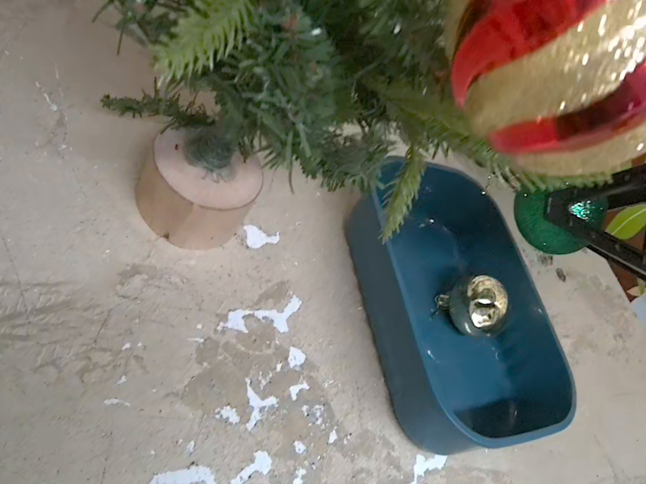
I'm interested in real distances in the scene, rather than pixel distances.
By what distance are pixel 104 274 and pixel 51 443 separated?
0.100 meters

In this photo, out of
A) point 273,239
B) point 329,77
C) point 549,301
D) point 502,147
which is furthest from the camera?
point 549,301

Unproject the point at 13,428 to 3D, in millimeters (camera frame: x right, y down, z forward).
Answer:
(-154, 89, 286)

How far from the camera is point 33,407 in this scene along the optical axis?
0.295m

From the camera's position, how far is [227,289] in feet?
1.261

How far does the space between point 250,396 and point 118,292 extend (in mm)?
105

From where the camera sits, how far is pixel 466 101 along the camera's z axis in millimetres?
140

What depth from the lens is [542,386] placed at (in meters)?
0.429

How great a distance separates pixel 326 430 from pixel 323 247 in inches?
5.84

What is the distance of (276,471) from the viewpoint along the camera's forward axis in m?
0.331

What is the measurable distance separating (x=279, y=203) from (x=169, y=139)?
113 mm

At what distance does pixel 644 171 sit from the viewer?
0.832 ft

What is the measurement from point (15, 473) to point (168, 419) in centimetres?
7.4

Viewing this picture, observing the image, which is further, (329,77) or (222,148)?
(222,148)

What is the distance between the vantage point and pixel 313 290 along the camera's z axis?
420mm

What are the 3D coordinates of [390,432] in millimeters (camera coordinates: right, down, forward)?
(53, 135, 382)

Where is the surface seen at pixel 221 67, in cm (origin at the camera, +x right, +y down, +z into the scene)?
(-4.1, -6.9, 22.6)

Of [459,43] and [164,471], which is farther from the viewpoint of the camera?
[164,471]

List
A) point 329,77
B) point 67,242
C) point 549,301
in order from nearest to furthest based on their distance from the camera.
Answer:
point 329,77
point 67,242
point 549,301

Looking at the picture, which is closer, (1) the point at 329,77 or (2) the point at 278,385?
(1) the point at 329,77

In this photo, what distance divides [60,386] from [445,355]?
29.0cm

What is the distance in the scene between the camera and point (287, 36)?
0.197 m

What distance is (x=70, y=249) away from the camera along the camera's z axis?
1.146 feet
